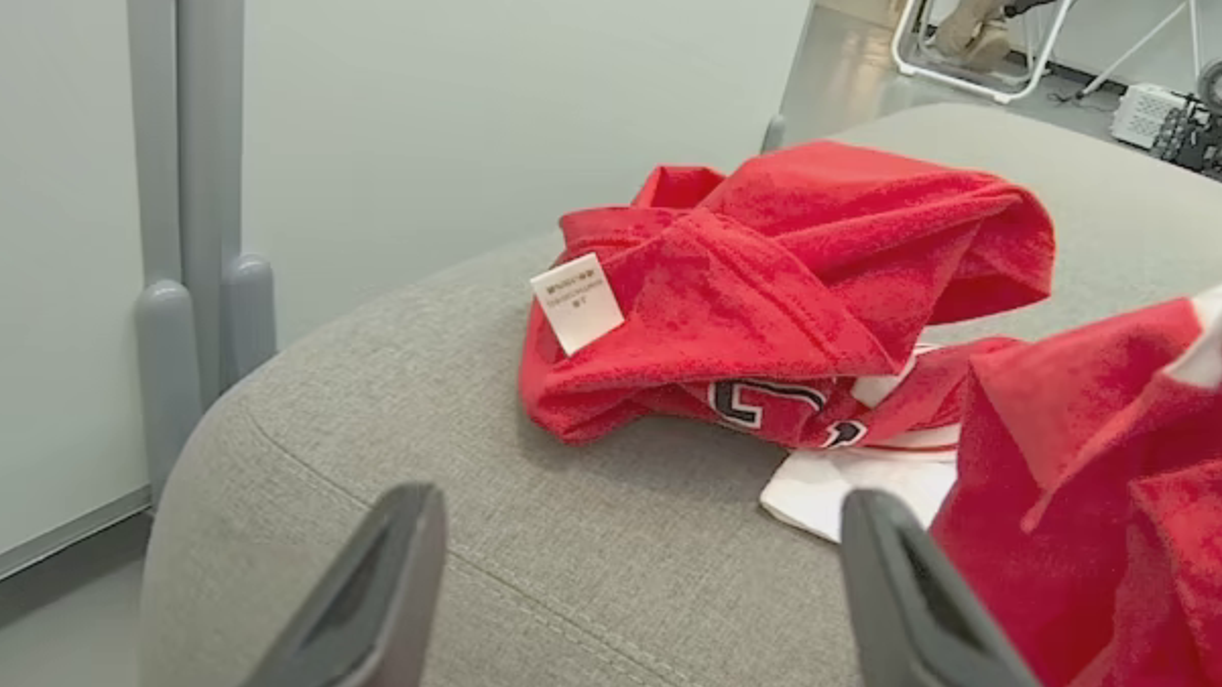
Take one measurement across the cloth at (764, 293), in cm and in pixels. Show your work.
Actual size ≈ 15.2 cm
Endpoints: (611, 290), (1034, 301)
Size in the image = √((1034 − 611)² + (301 − 290)²) = 423 px
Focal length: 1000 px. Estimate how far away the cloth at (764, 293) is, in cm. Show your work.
Distance = focal length × actual size ÷ size in the image = 1000 × 15.2 ÷ 423 = 35.9 cm
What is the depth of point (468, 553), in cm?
35.3
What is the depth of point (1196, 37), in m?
3.353
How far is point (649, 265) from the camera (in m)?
0.358
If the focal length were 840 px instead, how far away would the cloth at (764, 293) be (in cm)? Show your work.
Distance = focal length × actual size ÷ size in the image = 840 × 15.2 ÷ 423 = 30.2 cm
